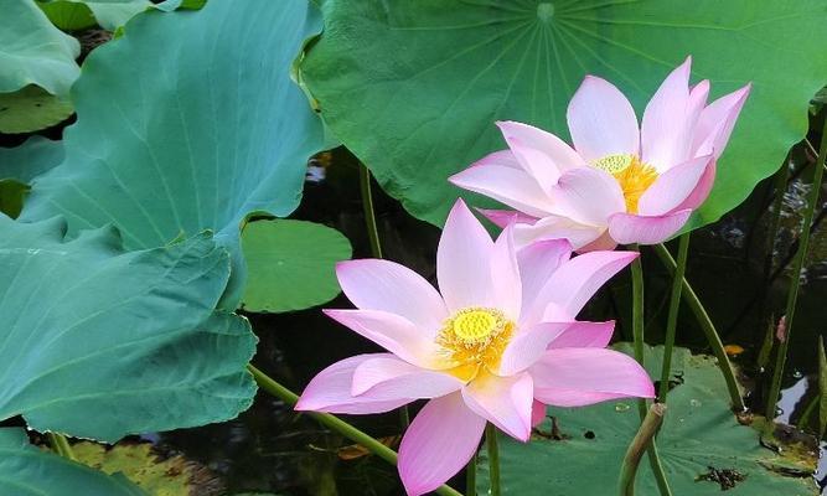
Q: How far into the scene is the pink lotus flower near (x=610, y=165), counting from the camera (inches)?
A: About 45.3 in
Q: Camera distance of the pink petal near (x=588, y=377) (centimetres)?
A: About 99.6 cm
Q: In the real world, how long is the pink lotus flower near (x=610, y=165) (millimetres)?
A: About 210 mm
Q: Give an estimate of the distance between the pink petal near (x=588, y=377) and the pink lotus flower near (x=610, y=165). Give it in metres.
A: About 0.226 m
